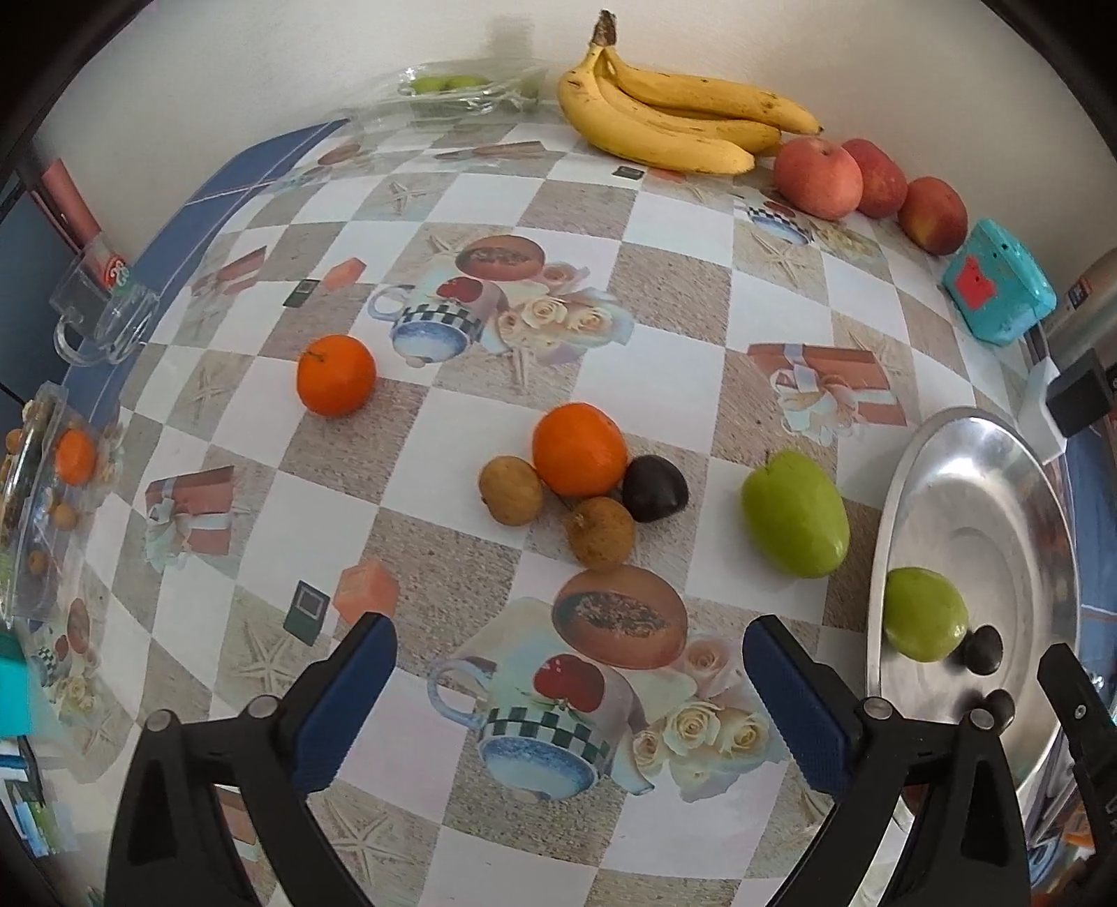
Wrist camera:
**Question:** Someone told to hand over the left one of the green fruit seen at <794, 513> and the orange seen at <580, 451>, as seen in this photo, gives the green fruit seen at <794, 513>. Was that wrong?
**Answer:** yes

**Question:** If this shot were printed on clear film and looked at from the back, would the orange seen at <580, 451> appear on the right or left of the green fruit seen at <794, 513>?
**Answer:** right

